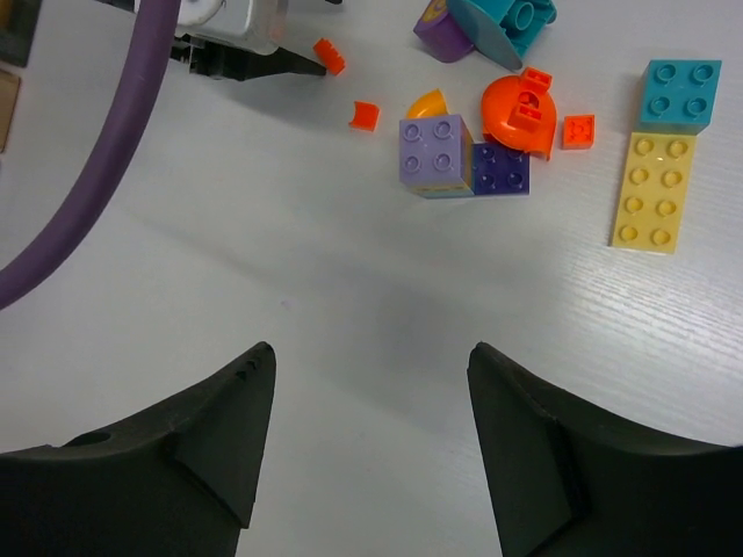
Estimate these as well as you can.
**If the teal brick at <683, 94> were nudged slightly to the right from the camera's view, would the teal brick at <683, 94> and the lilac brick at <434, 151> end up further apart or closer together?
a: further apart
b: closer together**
a

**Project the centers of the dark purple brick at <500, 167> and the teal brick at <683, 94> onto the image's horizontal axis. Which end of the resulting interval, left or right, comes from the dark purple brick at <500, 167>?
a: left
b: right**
a

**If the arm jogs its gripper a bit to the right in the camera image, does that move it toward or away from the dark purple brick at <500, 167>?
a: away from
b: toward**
b

